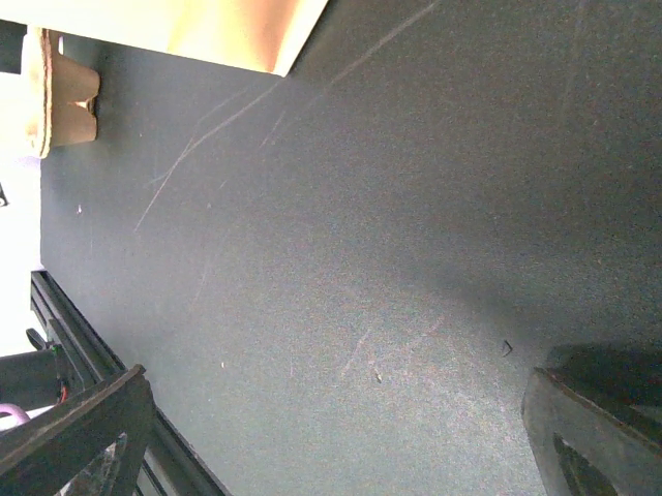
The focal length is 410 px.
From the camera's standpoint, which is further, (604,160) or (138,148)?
(138,148)

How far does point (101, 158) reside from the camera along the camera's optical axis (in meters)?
0.367

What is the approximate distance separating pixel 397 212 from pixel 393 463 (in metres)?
0.082

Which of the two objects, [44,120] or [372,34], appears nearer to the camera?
[372,34]

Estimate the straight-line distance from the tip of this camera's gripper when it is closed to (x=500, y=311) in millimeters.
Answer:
46

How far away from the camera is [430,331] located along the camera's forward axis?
0.392ft

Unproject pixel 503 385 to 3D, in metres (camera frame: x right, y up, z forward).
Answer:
(0.046, -0.035, 0.104)

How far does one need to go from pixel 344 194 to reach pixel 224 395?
0.434 feet

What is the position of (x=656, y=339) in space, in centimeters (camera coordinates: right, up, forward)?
(6.7, -1.8, 8.1)

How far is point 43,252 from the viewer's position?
617mm

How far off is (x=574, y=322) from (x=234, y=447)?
17.8cm

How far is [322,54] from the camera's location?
15.0cm

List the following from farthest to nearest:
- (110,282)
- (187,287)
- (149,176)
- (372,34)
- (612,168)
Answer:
(110,282)
(149,176)
(187,287)
(372,34)
(612,168)

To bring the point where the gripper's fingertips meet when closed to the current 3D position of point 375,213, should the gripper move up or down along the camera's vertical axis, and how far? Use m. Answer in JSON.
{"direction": "up", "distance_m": 0.045}

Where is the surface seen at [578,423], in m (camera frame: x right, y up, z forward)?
(0.047, -0.032, 0.074)

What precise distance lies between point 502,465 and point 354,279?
2.73 inches

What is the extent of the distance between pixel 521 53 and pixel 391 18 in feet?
0.153

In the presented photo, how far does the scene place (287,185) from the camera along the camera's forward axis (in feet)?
0.550

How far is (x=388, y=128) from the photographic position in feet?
0.423

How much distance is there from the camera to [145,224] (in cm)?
29.0

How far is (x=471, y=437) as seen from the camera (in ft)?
0.363

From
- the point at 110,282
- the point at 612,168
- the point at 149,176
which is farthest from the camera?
the point at 110,282

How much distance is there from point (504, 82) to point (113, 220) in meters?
0.335

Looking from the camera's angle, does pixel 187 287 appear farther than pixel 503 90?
Yes

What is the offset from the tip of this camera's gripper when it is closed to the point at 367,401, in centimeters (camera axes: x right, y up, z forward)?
(1.1, -1.9, 4.3)

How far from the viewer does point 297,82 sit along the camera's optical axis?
0.161 m

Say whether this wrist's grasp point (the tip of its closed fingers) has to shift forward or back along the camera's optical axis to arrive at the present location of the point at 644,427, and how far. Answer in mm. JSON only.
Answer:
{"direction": "back", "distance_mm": 32}
